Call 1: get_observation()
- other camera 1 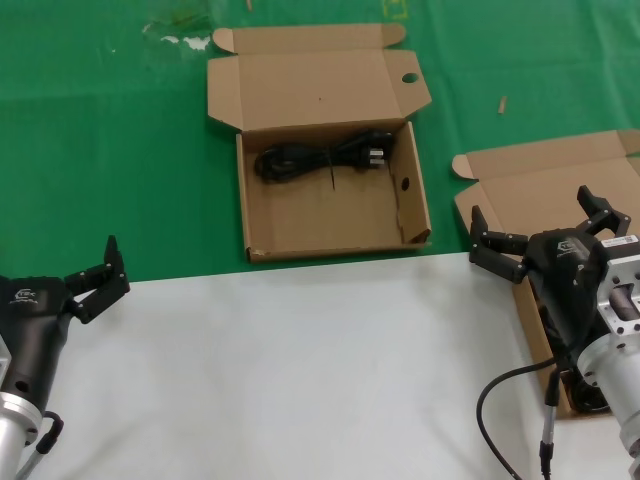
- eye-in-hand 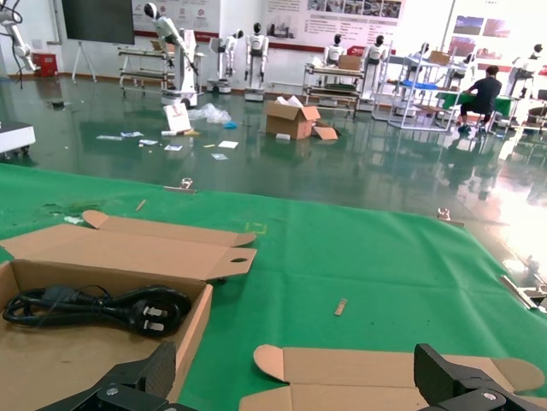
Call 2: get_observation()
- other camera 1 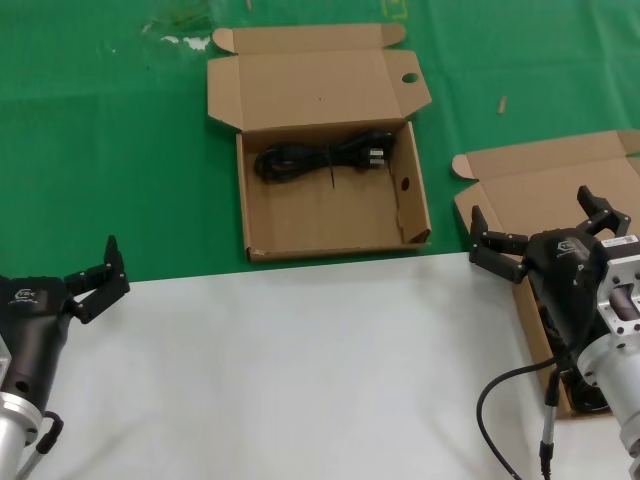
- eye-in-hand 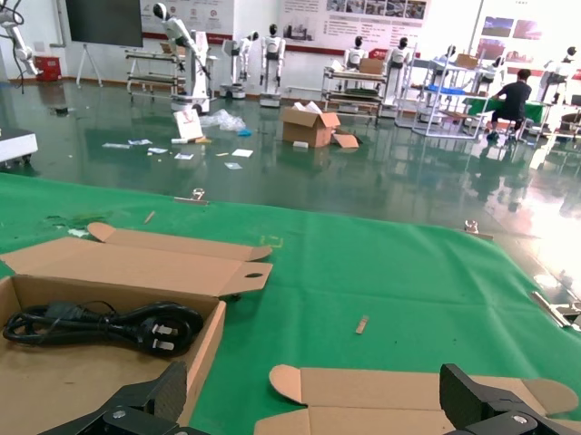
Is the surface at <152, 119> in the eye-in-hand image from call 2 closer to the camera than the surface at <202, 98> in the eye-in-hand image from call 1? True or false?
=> True
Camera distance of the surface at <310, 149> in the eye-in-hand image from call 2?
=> Approx. 4.22 metres
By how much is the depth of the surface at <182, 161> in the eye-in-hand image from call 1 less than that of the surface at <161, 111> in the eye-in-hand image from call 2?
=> 1.95 metres
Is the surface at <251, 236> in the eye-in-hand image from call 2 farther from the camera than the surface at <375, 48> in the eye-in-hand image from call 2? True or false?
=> False
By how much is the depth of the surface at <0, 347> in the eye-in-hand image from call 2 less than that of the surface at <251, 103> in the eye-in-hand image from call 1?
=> 5.72 metres
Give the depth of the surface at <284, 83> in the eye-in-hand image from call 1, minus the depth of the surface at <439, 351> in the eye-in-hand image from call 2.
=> 5.52 metres
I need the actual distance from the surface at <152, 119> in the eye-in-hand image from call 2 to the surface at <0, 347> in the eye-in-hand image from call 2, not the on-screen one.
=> Approx. 4.90 metres
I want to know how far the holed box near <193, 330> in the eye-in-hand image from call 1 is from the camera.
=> Approx. 0.32 metres
